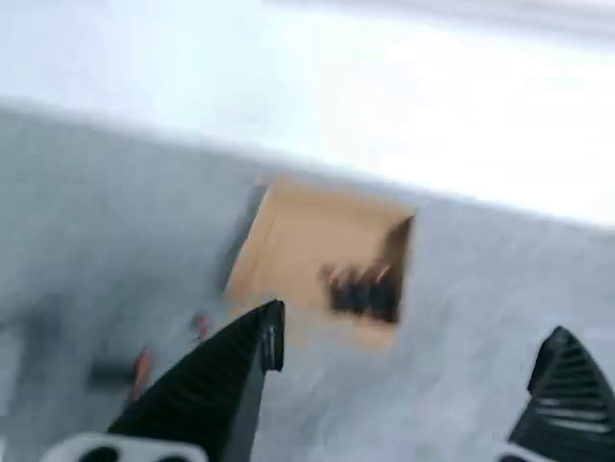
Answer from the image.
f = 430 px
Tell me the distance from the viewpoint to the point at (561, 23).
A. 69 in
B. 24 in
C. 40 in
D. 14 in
D
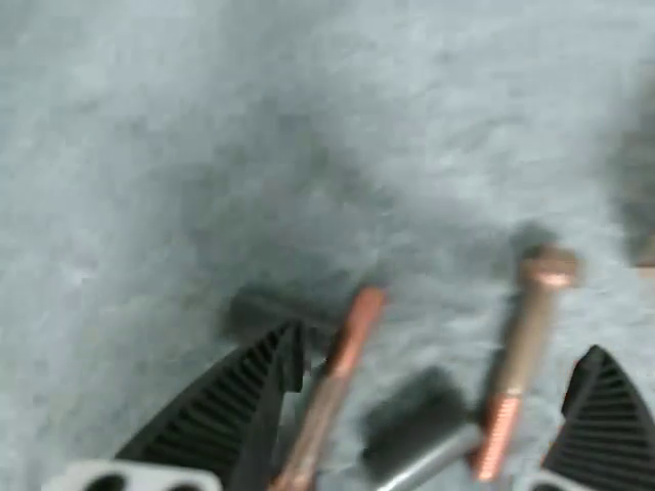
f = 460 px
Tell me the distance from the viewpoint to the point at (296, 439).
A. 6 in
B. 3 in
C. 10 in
A
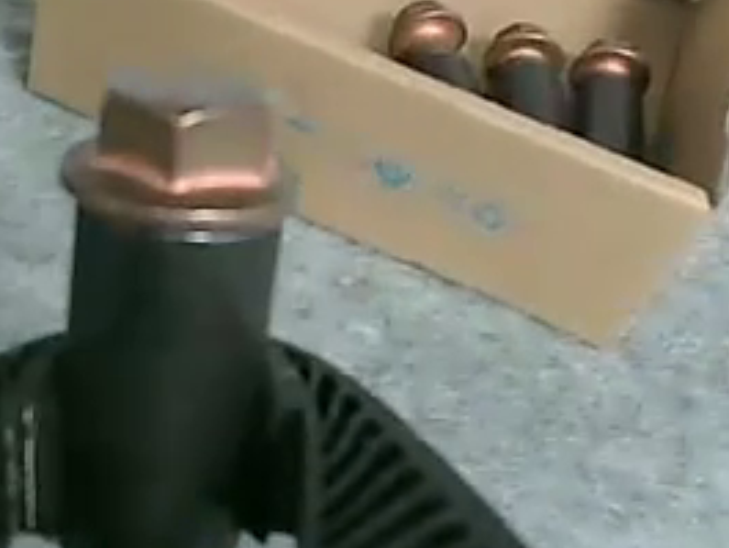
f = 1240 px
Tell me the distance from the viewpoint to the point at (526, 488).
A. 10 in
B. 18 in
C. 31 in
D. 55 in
A
